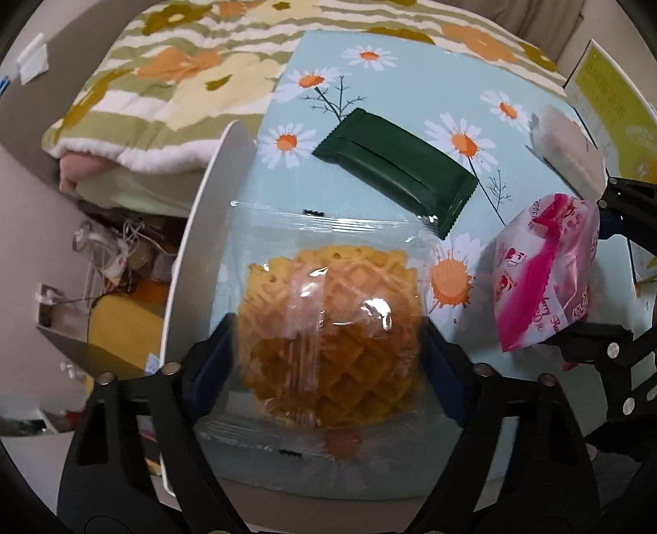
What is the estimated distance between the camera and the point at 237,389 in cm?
10.3

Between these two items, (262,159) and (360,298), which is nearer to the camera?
(360,298)

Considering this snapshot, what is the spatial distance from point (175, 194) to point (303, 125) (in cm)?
49.9

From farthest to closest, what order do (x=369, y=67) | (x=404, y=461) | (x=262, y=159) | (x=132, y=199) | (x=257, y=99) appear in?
(x=132, y=199)
(x=257, y=99)
(x=369, y=67)
(x=262, y=159)
(x=404, y=461)

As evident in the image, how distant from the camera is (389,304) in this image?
9.8 cm

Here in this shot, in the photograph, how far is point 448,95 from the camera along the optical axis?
0.573 feet

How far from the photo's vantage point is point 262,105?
39.9cm

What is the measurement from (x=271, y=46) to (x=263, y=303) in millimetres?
710

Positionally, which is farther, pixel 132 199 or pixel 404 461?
pixel 132 199

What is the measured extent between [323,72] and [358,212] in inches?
5.73

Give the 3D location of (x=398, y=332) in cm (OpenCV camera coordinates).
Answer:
(2.8, 3.2, 9.6)

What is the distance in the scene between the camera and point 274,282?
10.4cm

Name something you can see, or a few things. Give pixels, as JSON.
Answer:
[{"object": "clear-wrapped waffle biscuit", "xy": [329, 333]}]

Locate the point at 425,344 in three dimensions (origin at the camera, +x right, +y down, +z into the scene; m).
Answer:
(0.041, 0.038, 0.097)

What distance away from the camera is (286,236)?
12.9 centimetres

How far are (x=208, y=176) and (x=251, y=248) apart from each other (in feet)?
0.143

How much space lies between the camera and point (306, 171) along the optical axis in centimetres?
14.8

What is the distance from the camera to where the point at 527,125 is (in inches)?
6.62
